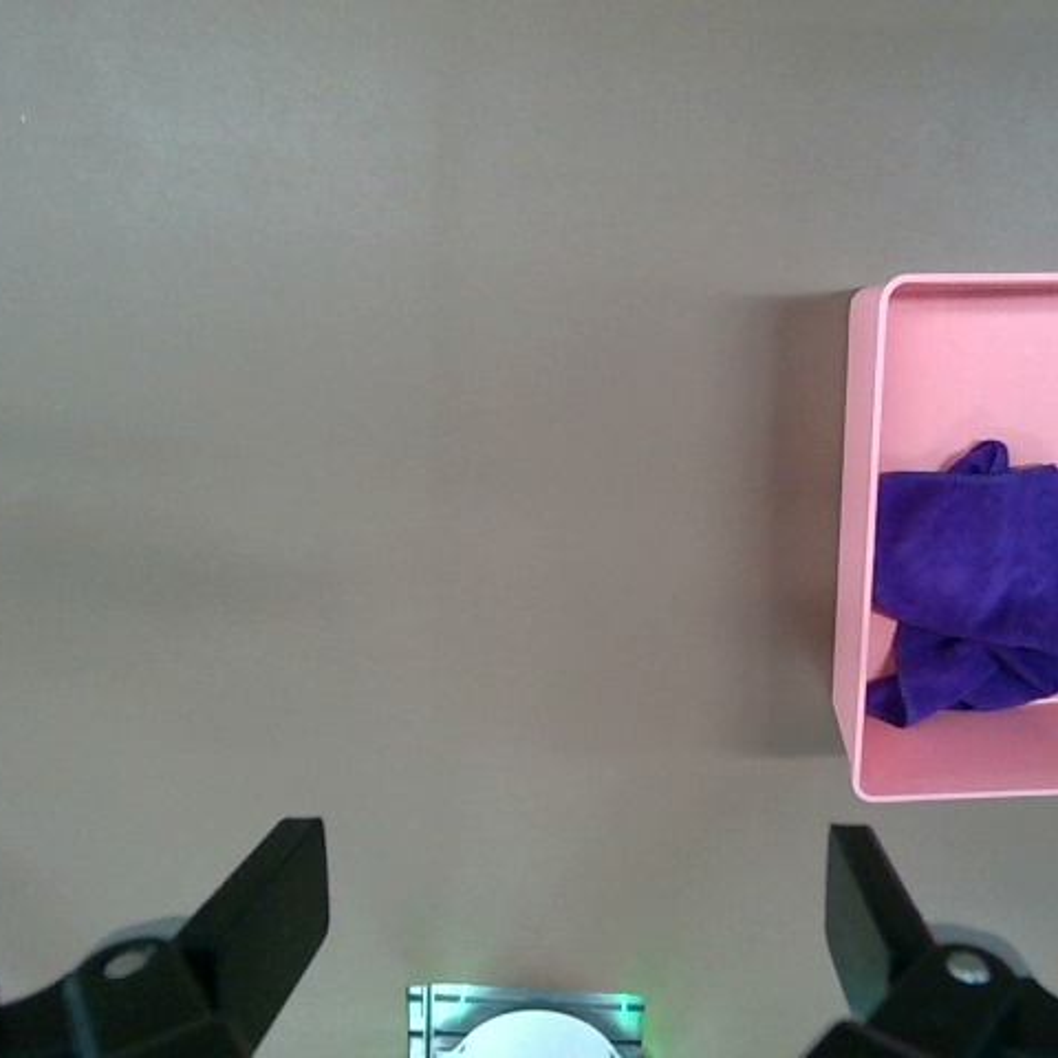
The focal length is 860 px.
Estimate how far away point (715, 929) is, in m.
0.696
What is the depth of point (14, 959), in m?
0.692
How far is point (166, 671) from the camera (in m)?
0.616
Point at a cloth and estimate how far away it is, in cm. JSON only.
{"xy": [992, 560], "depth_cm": 57.9}
